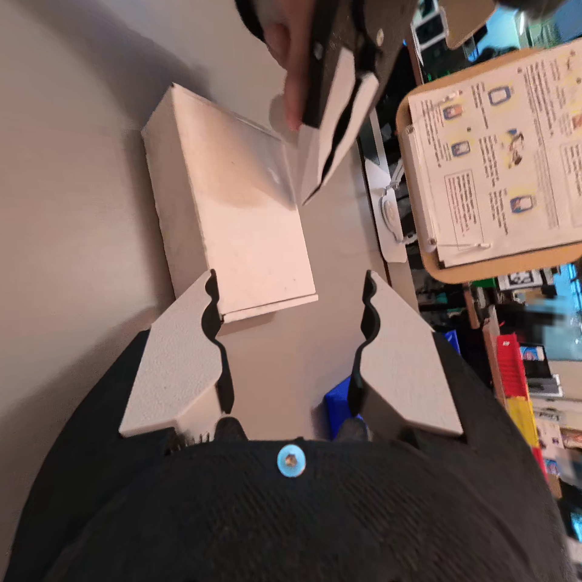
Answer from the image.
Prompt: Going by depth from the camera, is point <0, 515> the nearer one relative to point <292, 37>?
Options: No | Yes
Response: Yes

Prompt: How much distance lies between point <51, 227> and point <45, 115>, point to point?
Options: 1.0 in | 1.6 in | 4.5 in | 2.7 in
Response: 2.7 in

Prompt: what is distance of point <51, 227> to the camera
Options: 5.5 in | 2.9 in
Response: 5.5 in

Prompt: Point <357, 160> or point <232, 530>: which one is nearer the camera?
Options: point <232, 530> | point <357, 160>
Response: point <232, 530>

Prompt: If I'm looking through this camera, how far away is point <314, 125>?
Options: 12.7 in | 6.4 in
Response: 6.4 in

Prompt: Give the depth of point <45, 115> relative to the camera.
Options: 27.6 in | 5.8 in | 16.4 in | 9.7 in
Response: 5.8 in

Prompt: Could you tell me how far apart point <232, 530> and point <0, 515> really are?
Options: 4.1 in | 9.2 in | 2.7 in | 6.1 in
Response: 6.1 in

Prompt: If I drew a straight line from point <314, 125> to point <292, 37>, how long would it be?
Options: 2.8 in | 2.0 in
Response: 2.0 in

